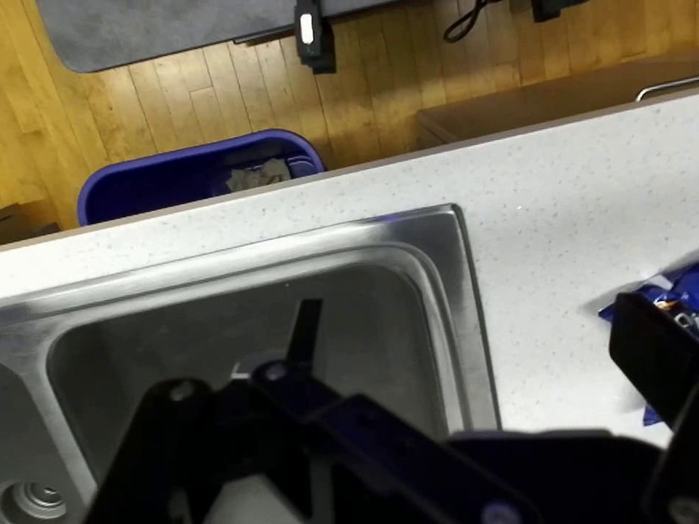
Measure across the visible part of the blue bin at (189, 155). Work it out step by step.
Physical size ≈ 36.7 cm
Opposite edges: (77, 200), (313, 146)
Apparent size = √((313 - 77)² + (200 - 146)²) = 242 px
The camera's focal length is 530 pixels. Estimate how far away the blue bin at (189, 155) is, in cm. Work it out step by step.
Distance from the camera = focal length × physical size / apparent size = 530 × 36.7 / 242 = 80.4 cm
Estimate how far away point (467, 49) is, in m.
1.226
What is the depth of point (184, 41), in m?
0.407
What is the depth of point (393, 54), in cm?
122.5
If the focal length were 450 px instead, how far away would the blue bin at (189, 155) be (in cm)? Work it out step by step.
Distance from the camera = focal length × physical size / apparent size = 450 × 36.7 / 242 = 68.2 cm
